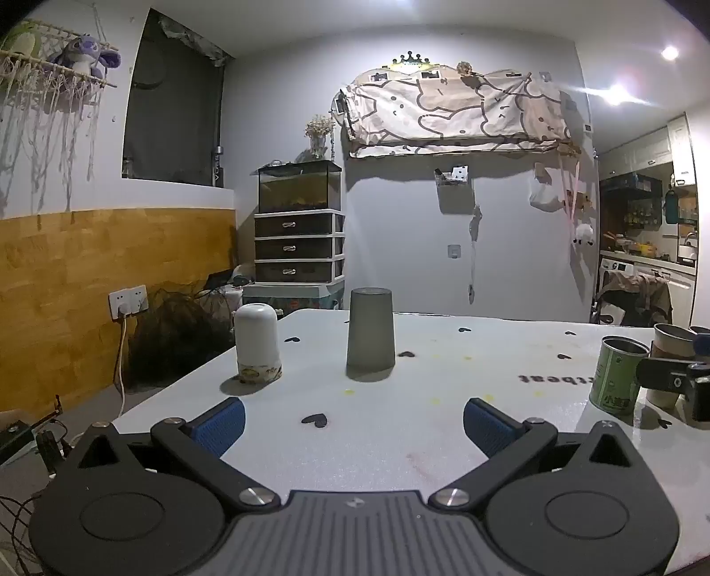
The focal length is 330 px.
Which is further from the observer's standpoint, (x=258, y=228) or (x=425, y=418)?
(x=258, y=228)

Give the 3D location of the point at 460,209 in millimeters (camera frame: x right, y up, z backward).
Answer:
(429, 454, -1219)

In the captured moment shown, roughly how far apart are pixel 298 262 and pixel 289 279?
0.075m

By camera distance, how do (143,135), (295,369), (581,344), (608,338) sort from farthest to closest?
(143,135) > (581,344) > (295,369) > (608,338)

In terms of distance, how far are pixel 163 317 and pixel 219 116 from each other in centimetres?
114.7

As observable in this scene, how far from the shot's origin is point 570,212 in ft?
3.536

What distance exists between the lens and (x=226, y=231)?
1.402m

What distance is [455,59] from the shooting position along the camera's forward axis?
1028mm

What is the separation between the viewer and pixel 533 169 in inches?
42.82

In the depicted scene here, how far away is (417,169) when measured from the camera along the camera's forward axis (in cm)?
121.5

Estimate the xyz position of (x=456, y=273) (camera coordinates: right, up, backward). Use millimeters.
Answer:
(419, 202, -1293)

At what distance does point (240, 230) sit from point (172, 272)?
1.607 feet

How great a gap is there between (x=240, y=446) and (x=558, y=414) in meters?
0.351

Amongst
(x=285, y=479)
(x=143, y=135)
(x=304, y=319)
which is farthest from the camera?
(x=143, y=135)

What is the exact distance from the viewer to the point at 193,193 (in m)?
1.165

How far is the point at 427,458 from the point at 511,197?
1215mm

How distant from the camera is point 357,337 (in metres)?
0.474

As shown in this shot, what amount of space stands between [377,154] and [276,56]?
80.6cm

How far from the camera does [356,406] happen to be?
37.5 cm

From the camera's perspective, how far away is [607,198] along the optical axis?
2528 mm

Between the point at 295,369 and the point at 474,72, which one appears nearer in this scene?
the point at 295,369

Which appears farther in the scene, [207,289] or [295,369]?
[207,289]

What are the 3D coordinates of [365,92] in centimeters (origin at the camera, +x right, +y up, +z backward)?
(5.0, 97.9, -115.3)
